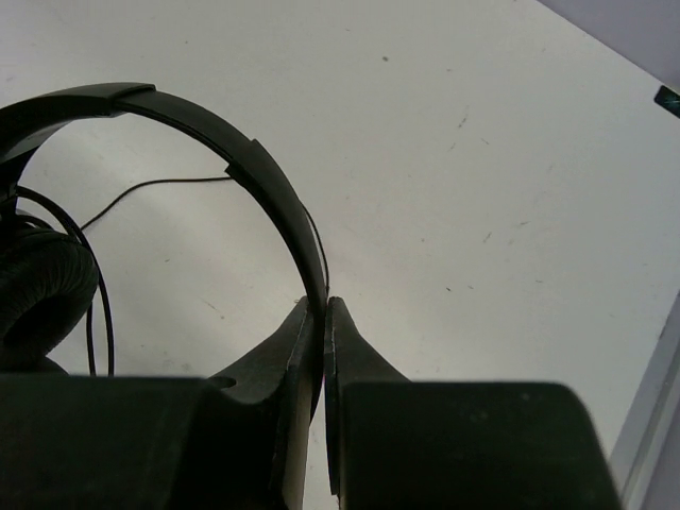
Measured from the camera, the spot at pixel (446, 223) is 16.0 inches away.
Measured from the camera, the table near (478, 159) is 17.1 inches away.
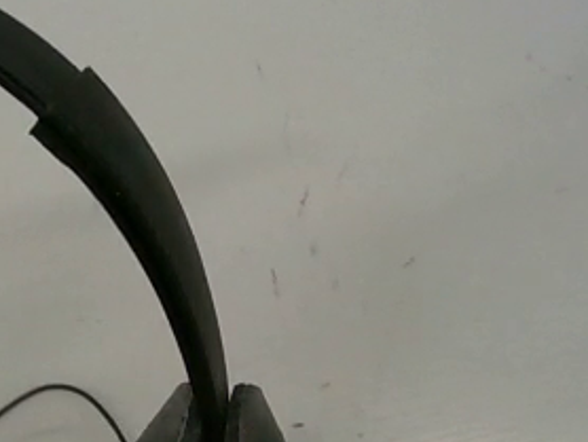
Measured from the camera, the thin headband near (108, 155) is 4.3 inches away.
Measured from the camera, the spot at pixel (460, 182) is 15.9 inches away.
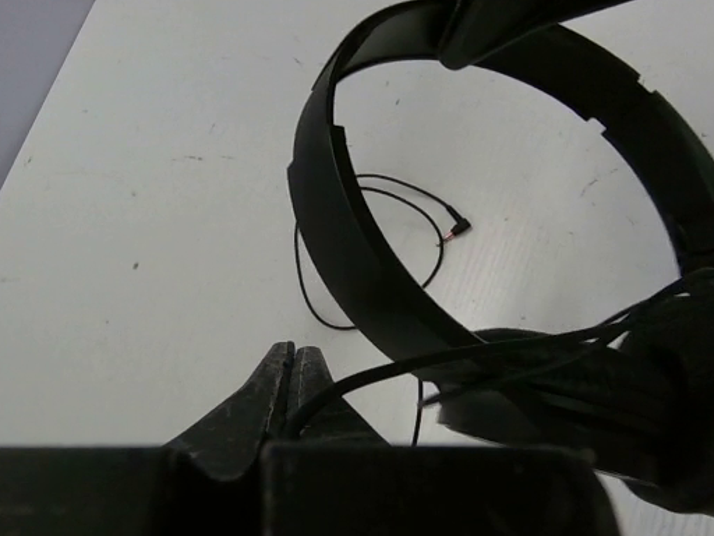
Measured from the camera, the spot at pixel (501, 20) is 7.3 inches away.
Measured from the camera, the plug near (456, 226) is 15.8 inches away.
